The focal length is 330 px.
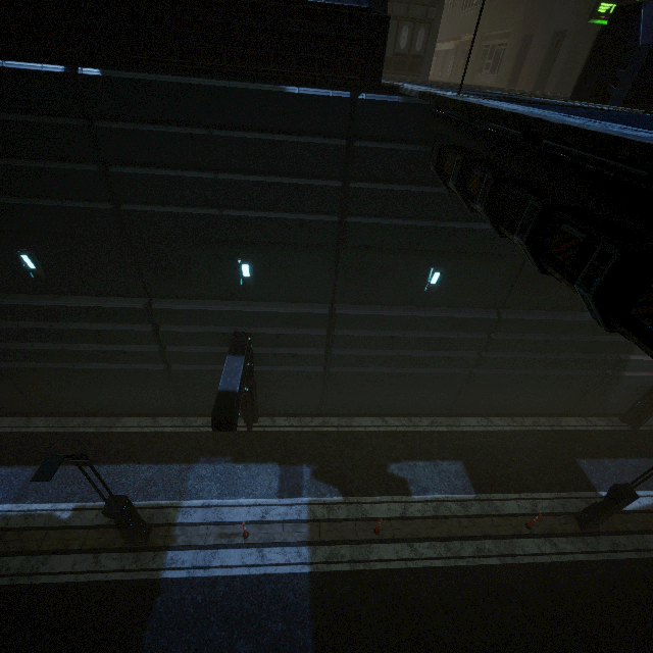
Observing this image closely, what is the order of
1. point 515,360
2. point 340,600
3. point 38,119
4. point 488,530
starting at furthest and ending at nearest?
point 515,360
point 488,530
point 340,600
point 38,119

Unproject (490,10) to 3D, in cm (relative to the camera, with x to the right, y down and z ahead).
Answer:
(1147, -2211, 2286)

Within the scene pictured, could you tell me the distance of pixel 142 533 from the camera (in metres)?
10.2

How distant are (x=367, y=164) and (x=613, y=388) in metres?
15.3

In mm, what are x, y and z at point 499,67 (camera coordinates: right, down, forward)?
(11802, -17651, 22281)

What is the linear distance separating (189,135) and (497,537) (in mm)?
15431

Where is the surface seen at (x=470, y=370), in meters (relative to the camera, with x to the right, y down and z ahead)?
(6.02, 1.85, 13.61)

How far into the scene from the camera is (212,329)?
1128 cm

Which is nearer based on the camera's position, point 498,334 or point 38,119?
point 38,119

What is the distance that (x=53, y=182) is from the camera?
8070mm

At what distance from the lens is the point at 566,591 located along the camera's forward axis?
10.3 meters

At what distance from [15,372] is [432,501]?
633 inches

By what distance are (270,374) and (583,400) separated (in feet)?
47.5

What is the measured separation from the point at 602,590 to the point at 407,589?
20.7 feet

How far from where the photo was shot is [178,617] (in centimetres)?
914

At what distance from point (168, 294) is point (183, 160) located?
4.25 metres

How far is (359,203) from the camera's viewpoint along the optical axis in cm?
880

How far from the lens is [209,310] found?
35.2ft

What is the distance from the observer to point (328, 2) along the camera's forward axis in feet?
22.1

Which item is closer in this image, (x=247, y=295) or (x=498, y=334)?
(x=247, y=295)

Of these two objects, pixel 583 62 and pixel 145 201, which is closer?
pixel 145 201

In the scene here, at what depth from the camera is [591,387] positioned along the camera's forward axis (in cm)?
1471

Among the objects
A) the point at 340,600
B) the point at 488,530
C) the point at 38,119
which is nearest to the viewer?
the point at 38,119
